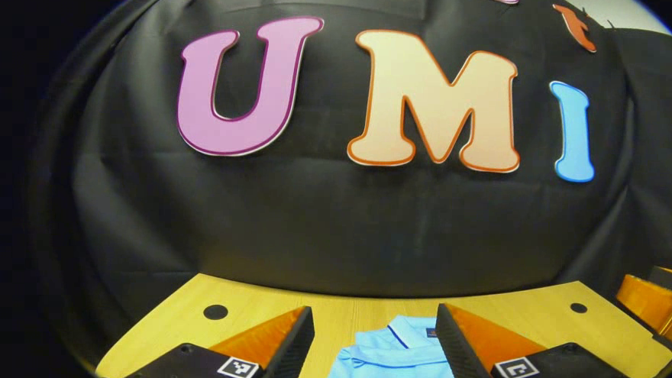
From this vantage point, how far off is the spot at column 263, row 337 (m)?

0.095

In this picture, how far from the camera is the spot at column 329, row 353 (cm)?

30.4

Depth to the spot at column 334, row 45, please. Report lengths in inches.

14.6

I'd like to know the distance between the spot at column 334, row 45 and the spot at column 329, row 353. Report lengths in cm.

58.8

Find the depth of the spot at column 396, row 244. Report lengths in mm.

428

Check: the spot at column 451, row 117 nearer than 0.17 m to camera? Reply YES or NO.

NO.

